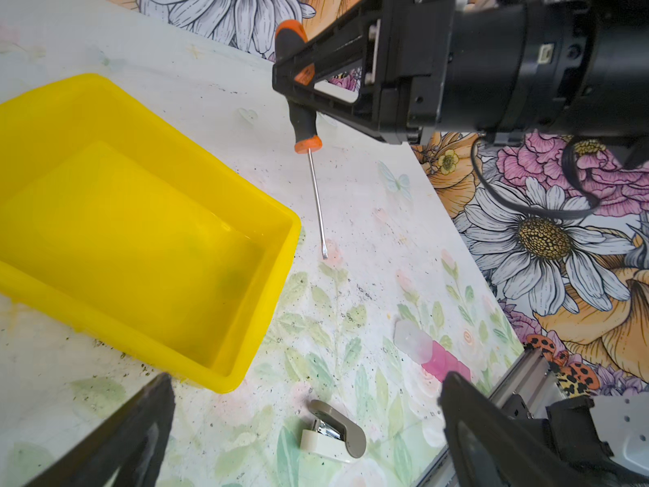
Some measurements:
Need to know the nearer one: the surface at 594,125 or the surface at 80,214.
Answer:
The surface at 594,125
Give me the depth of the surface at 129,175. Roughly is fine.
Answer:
Roughly 29 cm
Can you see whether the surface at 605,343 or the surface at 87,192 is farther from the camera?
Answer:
The surface at 605,343
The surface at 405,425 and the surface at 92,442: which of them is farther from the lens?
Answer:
The surface at 405,425
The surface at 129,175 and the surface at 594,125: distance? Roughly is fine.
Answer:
Roughly 38 cm
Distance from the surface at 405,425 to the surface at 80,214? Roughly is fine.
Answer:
Roughly 43 cm
